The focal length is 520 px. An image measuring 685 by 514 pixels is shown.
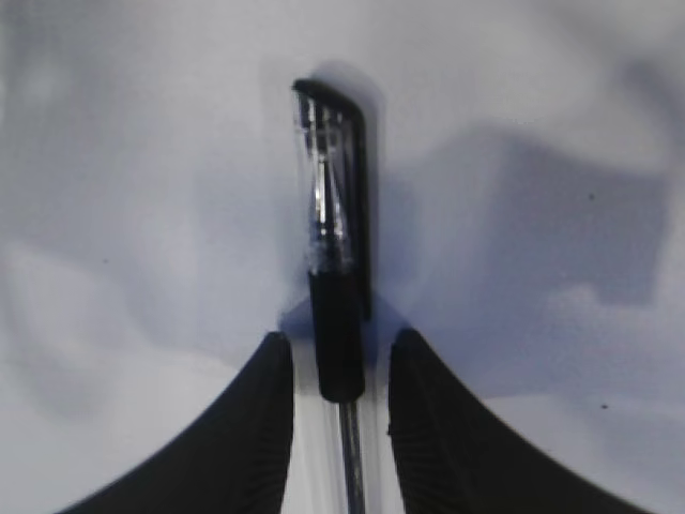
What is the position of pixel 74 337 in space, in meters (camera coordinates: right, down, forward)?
(-0.065, 0.024, 0.128)

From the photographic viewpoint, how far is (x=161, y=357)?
12.6 cm

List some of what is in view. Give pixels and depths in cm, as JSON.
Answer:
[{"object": "pen", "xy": [334, 311], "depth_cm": 10.8}]

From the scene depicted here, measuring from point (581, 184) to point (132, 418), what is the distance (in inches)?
4.66

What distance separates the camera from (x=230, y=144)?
0.348 ft

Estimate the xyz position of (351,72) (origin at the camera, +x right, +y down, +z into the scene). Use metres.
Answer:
(0.001, -0.031, 0.099)

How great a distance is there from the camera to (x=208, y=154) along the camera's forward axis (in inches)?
4.24

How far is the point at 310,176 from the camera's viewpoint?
0.104m

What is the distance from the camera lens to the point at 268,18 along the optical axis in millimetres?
97

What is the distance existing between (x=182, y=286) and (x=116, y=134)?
35 millimetres

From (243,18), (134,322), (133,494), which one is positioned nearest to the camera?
(133,494)

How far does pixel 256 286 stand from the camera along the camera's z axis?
0.117 m

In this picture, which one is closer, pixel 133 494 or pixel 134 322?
pixel 133 494

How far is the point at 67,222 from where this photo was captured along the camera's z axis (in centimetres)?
11.7

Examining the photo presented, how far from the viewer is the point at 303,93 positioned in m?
0.094

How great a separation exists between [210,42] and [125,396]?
0.088 metres
